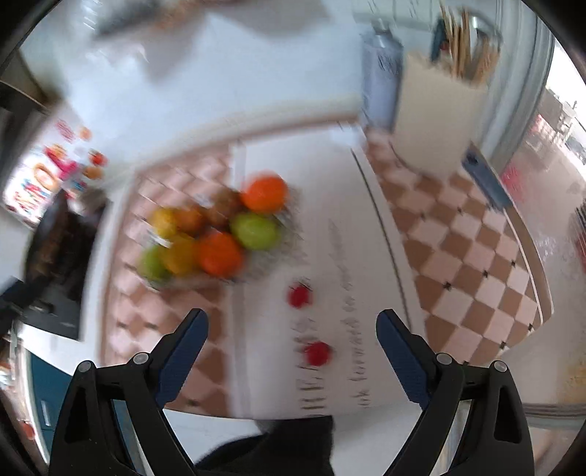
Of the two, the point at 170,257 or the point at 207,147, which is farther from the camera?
the point at 207,147

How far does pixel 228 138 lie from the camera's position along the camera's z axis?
19.34 inches

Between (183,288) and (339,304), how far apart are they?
0.797 ft

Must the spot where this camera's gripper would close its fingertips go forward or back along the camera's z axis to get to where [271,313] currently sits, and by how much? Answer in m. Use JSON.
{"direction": "forward", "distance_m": 0.170}

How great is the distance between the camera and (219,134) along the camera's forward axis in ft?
1.56

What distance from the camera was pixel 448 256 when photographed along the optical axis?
0.29 m

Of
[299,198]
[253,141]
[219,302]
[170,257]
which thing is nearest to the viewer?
[170,257]

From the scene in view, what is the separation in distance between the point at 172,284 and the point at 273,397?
8.96 inches

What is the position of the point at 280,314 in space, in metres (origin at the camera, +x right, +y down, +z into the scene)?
(-0.014, 0.089, 0.296)

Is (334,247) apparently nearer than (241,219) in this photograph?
No

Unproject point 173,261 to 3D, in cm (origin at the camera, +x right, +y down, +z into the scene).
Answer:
(-16.7, 1.9, 29.2)

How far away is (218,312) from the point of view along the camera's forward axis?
31.1 centimetres

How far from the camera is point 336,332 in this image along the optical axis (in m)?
0.27

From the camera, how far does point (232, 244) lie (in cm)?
29.7

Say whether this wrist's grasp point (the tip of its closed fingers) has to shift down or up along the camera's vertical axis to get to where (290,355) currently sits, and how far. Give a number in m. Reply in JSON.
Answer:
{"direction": "down", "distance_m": 0.101}

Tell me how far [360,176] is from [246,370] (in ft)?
1.19

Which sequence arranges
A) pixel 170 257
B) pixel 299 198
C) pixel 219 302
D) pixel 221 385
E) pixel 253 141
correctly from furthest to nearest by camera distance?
pixel 253 141, pixel 299 198, pixel 219 302, pixel 170 257, pixel 221 385

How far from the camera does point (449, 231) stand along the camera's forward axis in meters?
0.30

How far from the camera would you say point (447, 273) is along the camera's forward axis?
0.909 ft

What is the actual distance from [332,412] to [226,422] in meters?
0.98

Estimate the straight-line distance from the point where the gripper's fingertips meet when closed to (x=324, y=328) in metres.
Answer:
0.17

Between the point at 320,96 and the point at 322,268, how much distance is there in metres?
0.39

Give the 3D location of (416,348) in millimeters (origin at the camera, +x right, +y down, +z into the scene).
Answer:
(49, 39, 73)

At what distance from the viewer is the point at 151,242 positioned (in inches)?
14.35

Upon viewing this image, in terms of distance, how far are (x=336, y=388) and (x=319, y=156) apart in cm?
39.7

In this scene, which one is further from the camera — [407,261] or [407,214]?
[407,214]

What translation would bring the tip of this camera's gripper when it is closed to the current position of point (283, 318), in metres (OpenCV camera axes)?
(-0.011, 0.057, 0.164)
